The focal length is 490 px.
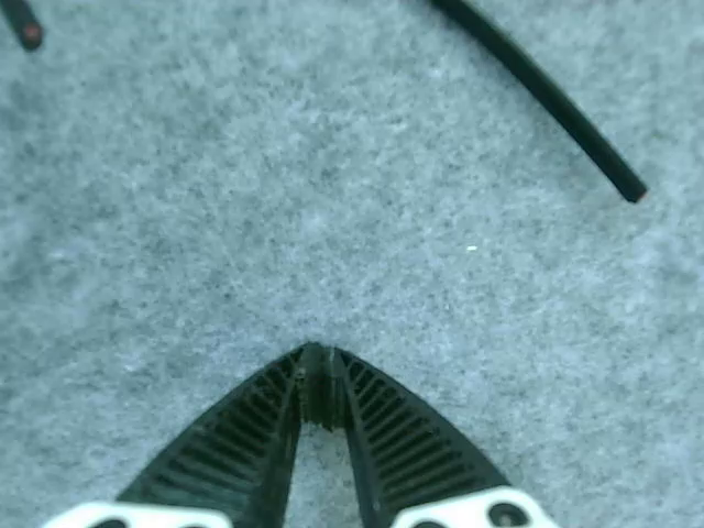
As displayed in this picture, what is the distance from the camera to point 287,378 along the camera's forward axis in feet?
0.349

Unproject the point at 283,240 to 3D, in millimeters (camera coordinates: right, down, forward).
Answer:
(-18, -5, 113)

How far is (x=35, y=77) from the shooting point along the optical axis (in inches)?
4.15

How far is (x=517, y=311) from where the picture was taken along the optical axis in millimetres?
117

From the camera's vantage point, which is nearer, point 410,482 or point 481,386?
point 410,482

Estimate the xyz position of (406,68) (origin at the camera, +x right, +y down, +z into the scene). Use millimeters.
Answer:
(10, -42, 108)

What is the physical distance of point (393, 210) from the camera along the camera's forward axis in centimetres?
11.3

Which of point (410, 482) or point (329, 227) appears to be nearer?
point (410, 482)

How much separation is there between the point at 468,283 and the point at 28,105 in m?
0.104

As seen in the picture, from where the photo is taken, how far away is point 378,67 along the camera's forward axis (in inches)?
4.23

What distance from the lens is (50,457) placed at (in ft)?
0.395

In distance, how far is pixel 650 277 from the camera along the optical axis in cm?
11.7

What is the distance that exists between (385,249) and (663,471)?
9.1 cm

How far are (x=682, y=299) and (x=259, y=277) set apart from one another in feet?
0.328

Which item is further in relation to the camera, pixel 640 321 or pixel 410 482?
pixel 640 321

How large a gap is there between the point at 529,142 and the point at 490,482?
71 mm

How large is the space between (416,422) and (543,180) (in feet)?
0.198

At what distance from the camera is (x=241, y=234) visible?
11.3cm

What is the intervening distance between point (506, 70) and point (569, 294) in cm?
5.3

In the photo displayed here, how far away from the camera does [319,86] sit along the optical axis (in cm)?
10.8

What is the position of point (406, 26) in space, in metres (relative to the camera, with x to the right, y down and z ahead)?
(0.010, -0.051, 0.106)
